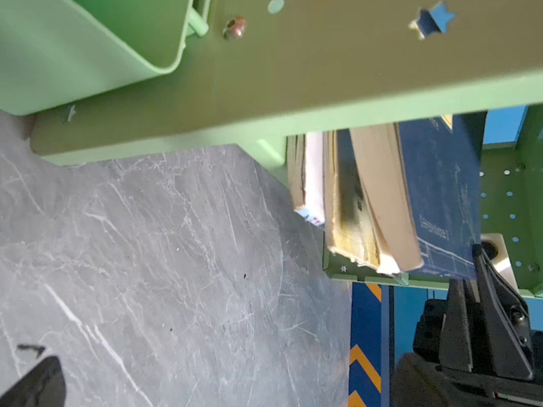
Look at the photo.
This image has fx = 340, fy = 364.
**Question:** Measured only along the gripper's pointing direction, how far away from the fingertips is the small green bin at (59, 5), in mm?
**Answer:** Roughly 34 mm ahead of the tips.

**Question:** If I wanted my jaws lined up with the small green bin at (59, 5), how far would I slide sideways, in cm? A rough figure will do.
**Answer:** About 4 cm left.

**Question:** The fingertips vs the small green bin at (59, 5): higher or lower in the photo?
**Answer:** In the photo, the fingertips appear lower than the small green bin at (59, 5).

